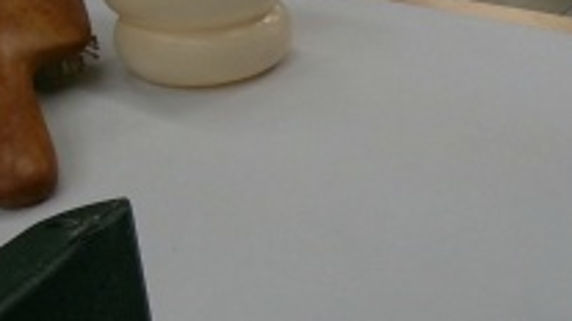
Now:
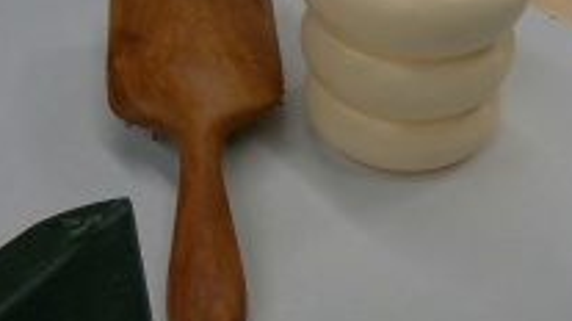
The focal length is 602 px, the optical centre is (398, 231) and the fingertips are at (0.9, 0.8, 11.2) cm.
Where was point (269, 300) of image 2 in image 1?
[86, 169]
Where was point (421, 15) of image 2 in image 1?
out of view
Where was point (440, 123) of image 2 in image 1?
[234, 29]
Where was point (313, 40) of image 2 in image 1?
out of view
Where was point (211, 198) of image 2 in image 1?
[20, 99]
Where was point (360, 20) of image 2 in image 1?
out of view
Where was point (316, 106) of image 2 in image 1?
[127, 48]
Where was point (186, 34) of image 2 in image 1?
out of view
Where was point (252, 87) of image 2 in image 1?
[59, 28]
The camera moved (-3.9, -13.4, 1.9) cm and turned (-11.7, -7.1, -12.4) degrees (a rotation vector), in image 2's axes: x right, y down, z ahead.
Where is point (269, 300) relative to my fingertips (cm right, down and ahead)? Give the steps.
In image 1: (86, 169)
Lens distortion: small
Without the rotation = (86, 169) rotated by (11.7, 7.1, 12.4) degrees = (195, -11)
Parallax in y = -11 - 300 = -311 px
Pixels from centre = -11 - 231 = -242 px
Depth = (focal length * move down - pixels from centre * move ahead) / parallax = (602 * (-13.4) - (-242) * 1.9) / (-311) = (-8066.8 - (-459.8)) / (-311) = -7607 / (-311) = 24.5 cm
Right of the camera = (x - centre x) * depth / focal length = (269 - 398) * 24.5 / 602 = -5.2 cm
Down from the camera = (y - centre y) * depth / focal length = (300 - 231) * 24.5 / 602 = 2.8 cm
From the fingertips = (right, down, depth) - fingertips = (-5.2, 2.8, 24.5) - (0.9, 0.8, 11.2) = (-6.1, 2.0, 13.3) cm
Between the fingers? no
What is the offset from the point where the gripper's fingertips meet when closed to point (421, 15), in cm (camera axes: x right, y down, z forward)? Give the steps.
In image 1: out of view, so can't triangulate
Depth: about 23.3 cm
Right of the camera = (x - centre x) * depth / focal length = (421 - 398) * 23.3 / 602 = 0.9 cm
Down from the camera = (y - centre y) * depth / focal length = (15 - 231) * 23.3 / 602 = -8.4 cm
From the fingertips = (right, down, depth) - fingertips = (0.9, -8.4, 23.3) - (0.9, 0.8, 11.2) = (0.0, -9.2, 12.1) cm
Between the fingers? no
